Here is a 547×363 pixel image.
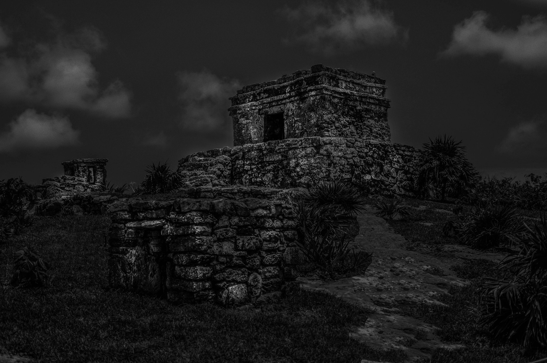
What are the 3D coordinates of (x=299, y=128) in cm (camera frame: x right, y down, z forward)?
(100, -203, 1780)

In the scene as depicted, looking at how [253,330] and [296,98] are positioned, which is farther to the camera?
[296,98]

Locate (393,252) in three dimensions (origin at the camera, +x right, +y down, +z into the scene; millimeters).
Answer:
(2822, 1660, 10852)

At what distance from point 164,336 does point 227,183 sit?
12373 mm

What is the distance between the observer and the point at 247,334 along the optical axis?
5.81m

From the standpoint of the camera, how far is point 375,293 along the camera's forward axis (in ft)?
27.2

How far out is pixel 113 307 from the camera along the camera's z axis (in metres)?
6.45

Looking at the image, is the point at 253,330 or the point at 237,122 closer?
the point at 253,330

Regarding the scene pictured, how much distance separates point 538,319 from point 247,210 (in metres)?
4.25

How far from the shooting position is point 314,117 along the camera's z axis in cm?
1731

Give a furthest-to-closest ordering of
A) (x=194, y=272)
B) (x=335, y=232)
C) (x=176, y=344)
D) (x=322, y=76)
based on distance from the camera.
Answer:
(x=322, y=76), (x=335, y=232), (x=194, y=272), (x=176, y=344)

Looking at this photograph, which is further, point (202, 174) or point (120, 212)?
point (202, 174)

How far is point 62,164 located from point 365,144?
1591 cm

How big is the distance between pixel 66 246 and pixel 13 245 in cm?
168

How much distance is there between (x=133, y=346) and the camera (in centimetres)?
531

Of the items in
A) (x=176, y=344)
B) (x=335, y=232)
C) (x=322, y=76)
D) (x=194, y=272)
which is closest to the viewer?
(x=176, y=344)

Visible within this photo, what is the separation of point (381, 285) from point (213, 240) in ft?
12.1

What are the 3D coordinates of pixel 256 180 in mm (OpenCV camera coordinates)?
(-618, -40, 17125)

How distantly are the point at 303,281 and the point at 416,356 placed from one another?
3032 mm

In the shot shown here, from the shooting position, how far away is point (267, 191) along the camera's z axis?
13344 mm

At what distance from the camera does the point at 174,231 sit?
683cm

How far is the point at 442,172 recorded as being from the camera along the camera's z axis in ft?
56.4

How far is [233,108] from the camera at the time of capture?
64.9ft
